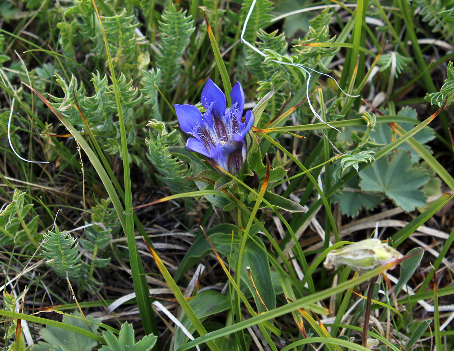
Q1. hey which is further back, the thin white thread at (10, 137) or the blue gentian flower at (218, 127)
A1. thin white thread

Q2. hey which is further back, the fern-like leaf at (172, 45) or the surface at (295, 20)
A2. surface at (295, 20)

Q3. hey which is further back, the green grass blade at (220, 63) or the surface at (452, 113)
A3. surface at (452, 113)

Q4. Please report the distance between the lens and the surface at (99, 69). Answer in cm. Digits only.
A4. 34

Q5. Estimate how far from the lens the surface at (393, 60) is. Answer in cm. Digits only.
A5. 34

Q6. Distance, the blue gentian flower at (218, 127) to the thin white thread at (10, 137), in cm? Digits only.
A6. 13

